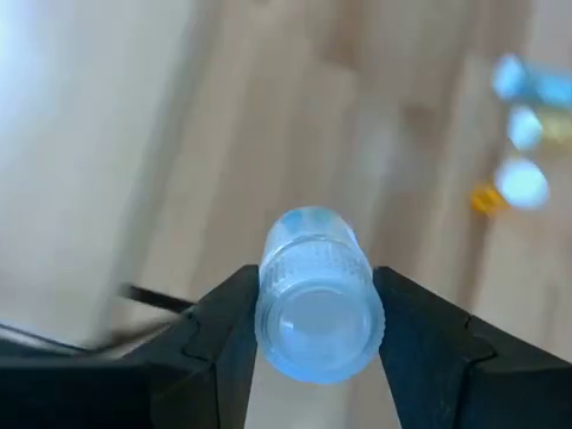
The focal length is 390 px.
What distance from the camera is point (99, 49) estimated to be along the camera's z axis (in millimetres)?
350

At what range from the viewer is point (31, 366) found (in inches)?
1.35

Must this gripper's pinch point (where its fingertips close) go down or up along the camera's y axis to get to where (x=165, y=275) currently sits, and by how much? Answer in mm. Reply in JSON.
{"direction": "down", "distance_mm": 30}

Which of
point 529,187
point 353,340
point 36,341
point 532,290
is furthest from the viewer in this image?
point 36,341

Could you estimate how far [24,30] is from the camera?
35.9 centimetres

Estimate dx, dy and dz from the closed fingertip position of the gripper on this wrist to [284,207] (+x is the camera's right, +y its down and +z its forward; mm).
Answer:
(-12, -25, 202)

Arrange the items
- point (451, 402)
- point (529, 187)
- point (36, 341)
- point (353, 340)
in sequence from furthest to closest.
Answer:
point (36, 341), point (529, 187), point (353, 340), point (451, 402)

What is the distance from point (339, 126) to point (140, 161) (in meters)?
0.171

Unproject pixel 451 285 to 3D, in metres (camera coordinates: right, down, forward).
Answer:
(0.125, 0.054, 0.292)

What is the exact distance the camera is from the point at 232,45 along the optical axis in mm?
338

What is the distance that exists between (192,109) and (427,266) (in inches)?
9.15

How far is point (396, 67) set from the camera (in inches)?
12.63

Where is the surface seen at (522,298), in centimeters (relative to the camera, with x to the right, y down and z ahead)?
(17.7, 6.3, 28.6)

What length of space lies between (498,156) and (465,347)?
28.4cm

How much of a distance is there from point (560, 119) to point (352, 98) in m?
0.164

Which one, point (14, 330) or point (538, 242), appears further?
point (14, 330)

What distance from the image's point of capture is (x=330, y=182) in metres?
0.312

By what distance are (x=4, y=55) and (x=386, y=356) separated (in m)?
0.431

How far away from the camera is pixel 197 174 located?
1.060 ft

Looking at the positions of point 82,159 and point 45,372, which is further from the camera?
point 82,159

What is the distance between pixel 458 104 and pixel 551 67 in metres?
0.080

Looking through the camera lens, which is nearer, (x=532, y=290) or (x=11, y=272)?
(x=532, y=290)

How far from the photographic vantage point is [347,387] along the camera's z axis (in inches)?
11.34

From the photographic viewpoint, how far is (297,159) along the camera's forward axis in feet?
1.041

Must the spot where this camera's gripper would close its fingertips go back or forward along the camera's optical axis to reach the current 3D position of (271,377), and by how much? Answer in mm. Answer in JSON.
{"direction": "forward", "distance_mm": 185}

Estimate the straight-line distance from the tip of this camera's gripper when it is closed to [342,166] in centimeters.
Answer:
21.5

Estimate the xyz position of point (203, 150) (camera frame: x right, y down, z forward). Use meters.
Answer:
(-0.070, -0.054, 0.326)
